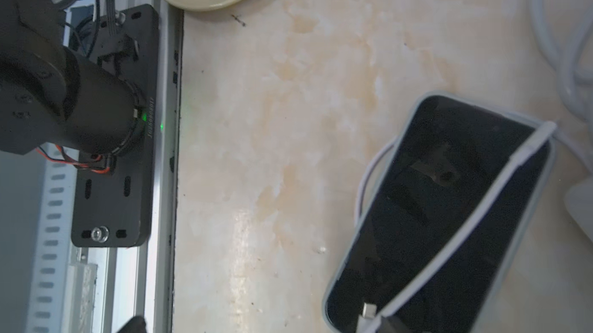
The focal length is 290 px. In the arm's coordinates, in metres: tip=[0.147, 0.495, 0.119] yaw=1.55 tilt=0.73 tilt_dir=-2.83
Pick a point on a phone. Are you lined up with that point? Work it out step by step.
Phone: at (423, 232)
Going straight down, the gripper lands at: (309, 271)
Offset right in the picture ≈ 0.067 m
Offset up in the picture ≈ 0.026 m
Picture right, in the arm's axes = (cos(yaw), sin(yaw)) = (cos(1.55), sin(1.55)) = (0.021, 1.000)
Picture up, in the arm's axes = (-sin(yaw), cos(yaw)) = (-1.000, 0.021)
Move = offset right × picture right + offset up × picture up = 0.067 × (0.021, 1.000) + 0.026 × (-1.000, 0.021) = (-0.025, 0.068) m
New position = tip + move = (0.147, 0.495) + (-0.025, 0.068) = (0.122, 0.563) m
Length of the move = √((-0.025)² + 0.068²) = 0.072 m
Lined up (within 0.02 m)? 0.072 ≥ 0.02, so no
